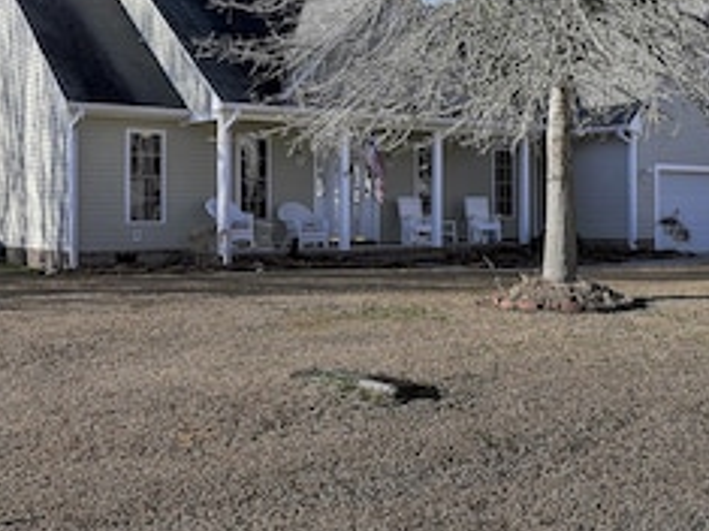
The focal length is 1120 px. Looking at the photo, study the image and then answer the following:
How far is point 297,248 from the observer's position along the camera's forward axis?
20505 millimetres

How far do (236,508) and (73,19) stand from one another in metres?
16.5

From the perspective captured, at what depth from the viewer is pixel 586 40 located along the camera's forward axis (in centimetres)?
1094

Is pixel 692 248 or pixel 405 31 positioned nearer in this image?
pixel 405 31

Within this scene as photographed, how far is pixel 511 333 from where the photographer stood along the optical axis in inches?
416

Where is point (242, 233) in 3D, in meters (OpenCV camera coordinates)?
(-1.88, -0.56, 19.65)

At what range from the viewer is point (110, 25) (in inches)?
841

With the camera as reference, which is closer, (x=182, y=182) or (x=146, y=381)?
(x=146, y=381)

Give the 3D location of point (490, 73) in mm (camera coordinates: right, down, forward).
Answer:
(1474, -2073, 11913)

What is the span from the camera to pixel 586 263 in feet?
67.8

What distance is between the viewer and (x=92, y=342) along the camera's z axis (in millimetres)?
10538

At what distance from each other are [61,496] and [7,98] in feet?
54.1

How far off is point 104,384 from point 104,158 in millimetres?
11551

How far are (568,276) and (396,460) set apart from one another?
5.96 metres

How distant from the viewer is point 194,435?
7467 mm

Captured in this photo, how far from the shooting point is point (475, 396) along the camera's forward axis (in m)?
8.36

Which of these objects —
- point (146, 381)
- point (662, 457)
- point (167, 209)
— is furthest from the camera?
point (167, 209)

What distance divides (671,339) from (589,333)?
2.53 ft

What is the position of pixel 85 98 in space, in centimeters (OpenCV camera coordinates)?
(-440, -280, 1905)

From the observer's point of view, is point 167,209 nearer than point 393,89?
No

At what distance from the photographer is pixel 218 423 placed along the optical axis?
770 cm

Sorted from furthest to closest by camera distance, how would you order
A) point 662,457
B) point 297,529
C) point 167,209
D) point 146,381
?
1. point 167,209
2. point 146,381
3. point 662,457
4. point 297,529

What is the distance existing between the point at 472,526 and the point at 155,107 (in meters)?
14.9
